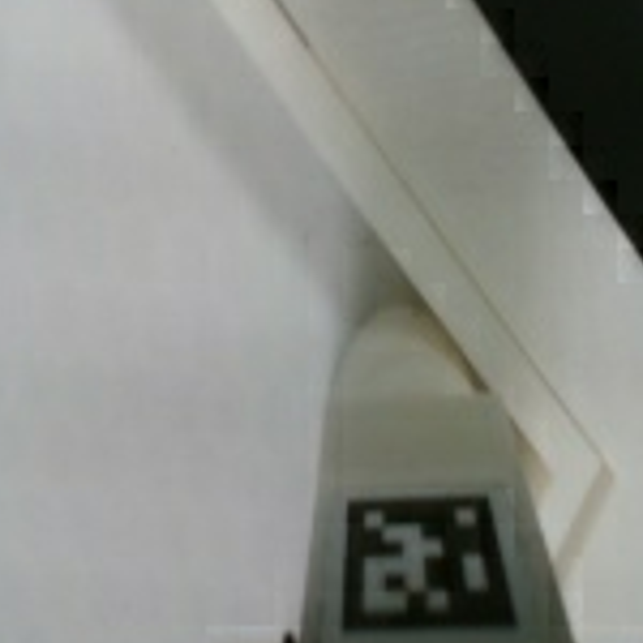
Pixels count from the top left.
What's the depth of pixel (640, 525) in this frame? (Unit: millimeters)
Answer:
123 mm
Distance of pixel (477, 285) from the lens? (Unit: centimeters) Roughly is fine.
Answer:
12 cm
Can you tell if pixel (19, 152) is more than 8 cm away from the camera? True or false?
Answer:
True
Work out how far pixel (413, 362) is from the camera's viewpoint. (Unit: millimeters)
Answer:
131 mm
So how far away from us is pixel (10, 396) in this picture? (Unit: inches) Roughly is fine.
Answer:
6 in
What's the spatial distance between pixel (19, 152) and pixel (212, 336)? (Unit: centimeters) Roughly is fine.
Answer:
4 cm
